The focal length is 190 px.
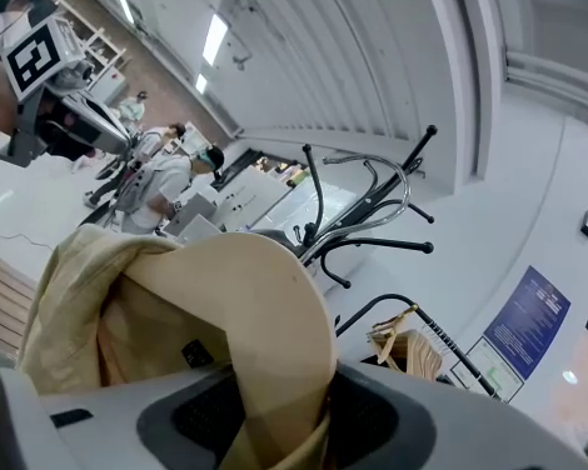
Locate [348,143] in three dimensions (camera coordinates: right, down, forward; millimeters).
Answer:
(562, -968, 1890)

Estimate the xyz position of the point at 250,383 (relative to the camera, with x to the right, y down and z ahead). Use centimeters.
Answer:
(-2.0, 6.9, 7.1)

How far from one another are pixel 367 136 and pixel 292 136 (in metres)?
1.431

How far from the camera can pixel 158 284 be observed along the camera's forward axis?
3.83 inches

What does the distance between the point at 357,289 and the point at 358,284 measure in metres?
0.030

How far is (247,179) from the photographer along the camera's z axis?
1582 mm

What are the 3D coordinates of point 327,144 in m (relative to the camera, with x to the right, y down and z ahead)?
(0.383, -1.063, 2.138)

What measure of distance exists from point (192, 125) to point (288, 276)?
601.7cm

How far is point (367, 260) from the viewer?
1062mm

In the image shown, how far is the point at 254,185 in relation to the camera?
4.666 feet

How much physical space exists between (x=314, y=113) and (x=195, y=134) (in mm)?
4041

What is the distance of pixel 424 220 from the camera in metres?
1.042

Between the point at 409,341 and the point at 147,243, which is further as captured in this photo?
the point at 409,341

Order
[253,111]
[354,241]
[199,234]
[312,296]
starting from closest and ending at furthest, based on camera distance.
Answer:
[312,296] → [354,241] → [199,234] → [253,111]

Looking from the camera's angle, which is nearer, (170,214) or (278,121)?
(170,214)

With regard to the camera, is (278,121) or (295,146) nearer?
(295,146)

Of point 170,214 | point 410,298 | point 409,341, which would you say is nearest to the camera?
point 409,341

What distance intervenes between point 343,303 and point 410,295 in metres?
0.351

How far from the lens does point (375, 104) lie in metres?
1.385

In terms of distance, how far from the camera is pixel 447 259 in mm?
836

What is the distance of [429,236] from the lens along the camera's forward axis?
0.963 m

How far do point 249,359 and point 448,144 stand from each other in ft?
4.317

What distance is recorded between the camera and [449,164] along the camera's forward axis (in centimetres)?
94.2
